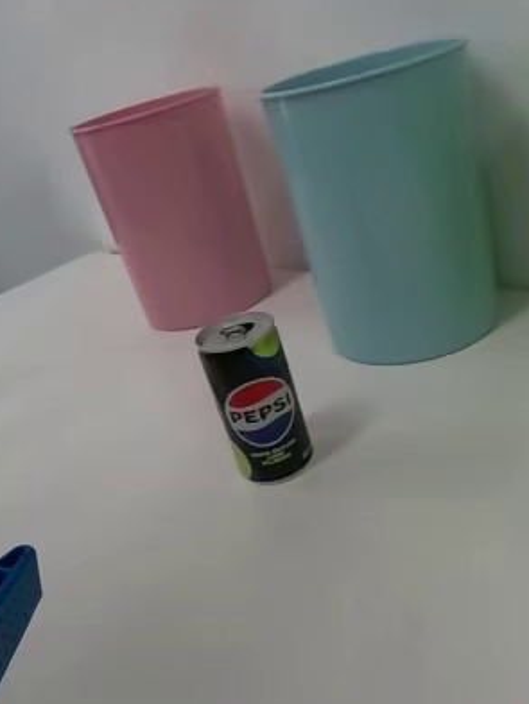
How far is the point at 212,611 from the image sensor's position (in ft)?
1.24

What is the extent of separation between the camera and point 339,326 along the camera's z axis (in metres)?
0.59

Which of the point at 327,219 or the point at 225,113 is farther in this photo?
the point at 225,113

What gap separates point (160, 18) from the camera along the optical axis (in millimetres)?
791

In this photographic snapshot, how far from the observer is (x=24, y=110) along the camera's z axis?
1.11 meters

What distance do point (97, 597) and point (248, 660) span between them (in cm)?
11.5

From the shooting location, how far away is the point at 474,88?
0.57 metres

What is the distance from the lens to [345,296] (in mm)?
558

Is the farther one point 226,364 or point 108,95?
point 108,95

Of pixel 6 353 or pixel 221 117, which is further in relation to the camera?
pixel 6 353

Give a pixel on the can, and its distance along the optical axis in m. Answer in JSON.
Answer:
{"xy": [253, 400], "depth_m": 0.438}

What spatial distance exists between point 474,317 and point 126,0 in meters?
0.56

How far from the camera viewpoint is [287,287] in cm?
79.2

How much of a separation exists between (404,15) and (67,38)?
1.744ft

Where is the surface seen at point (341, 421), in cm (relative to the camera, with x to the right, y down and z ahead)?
(5.6, 5.1, 51.1)

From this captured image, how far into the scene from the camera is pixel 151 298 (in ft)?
2.49

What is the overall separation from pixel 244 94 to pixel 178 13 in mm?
117

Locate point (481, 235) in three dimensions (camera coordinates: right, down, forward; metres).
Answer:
(0.169, -0.091, 0.544)
